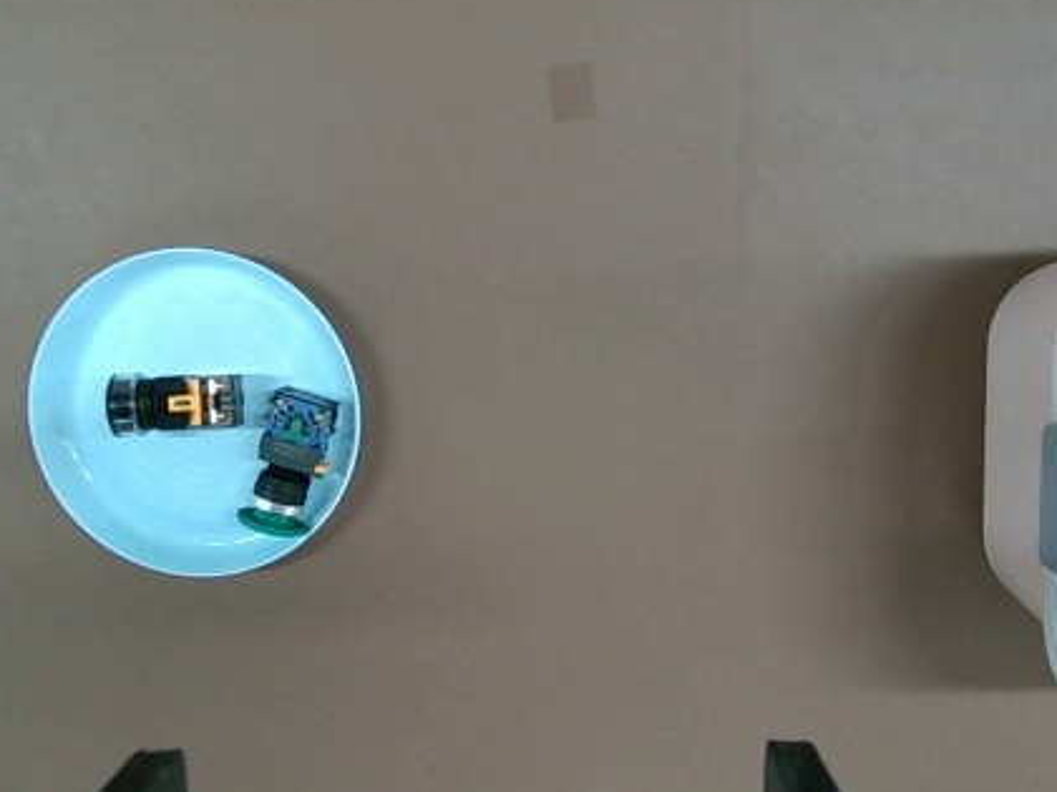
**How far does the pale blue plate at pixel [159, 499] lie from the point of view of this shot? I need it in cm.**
56

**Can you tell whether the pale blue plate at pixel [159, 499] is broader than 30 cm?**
no

